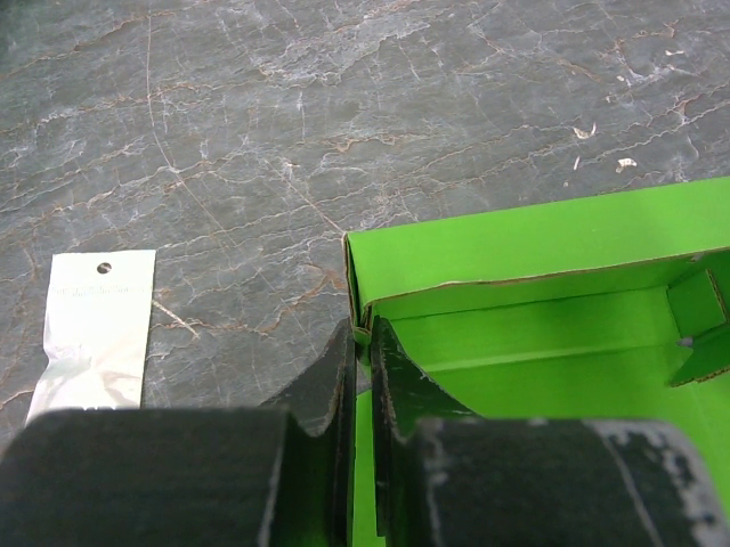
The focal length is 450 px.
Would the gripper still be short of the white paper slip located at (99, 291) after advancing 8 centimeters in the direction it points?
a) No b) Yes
a) No
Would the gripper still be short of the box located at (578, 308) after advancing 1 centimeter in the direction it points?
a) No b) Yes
b) Yes
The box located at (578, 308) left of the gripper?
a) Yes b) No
b) No
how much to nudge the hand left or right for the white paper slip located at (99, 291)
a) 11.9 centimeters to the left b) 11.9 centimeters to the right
a) 11.9 centimeters to the left
